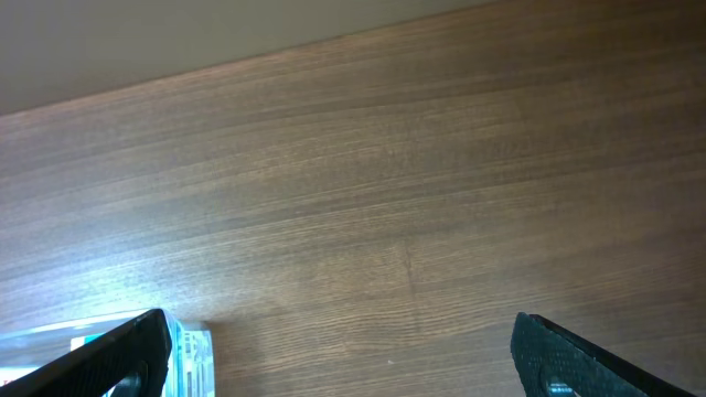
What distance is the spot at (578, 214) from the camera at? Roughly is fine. 38 centimetres
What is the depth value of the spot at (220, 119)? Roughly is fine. 45 centimetres
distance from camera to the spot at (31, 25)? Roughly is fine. 37 centimetres
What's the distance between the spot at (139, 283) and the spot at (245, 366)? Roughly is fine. 15 centimetres
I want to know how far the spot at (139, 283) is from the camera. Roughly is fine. 39 centimetres
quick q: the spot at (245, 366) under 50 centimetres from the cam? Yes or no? yes
